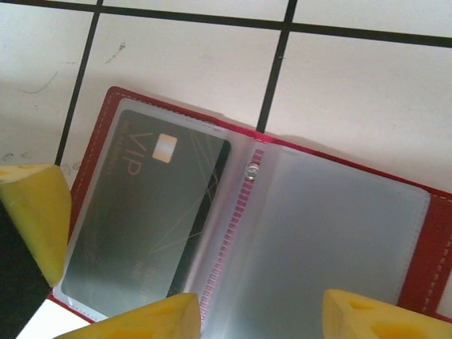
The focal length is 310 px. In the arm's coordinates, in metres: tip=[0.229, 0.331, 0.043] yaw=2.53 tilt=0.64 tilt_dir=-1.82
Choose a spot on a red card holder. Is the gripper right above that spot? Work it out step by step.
Red card holder: pixel (450, 230)
Going straight down, the gripper lands at: (278, 292)
Gap right in the image ≈ 0.062 m
Gap up in the image ≈ 0.023 m
Image right, in the arm's axes = (cos(yaw), sin(yaw)) = (cos(2.53), sin(2.53)) = (-0.819, 0.574)
Image up, in the arm's axes = (-sin(yaw), cos(yaw)) = (-0.574, -0.819)
Move = gap right * image right + gap up * image up = 0.062 * (-0.819, 0.574) + 0.023 * (-0.574, -0.819) = (-0.064, 0.017) m
Target = tip + move = (0.229, 0.331) + (-0.064, 0.017) = (0.165, 0.348) m
Length of the move = sqrt((-0.064)^2 + 0.017^2) = 0.066 m
Lined up (within 0.02 m)? 0.066 >= 0.02, so no
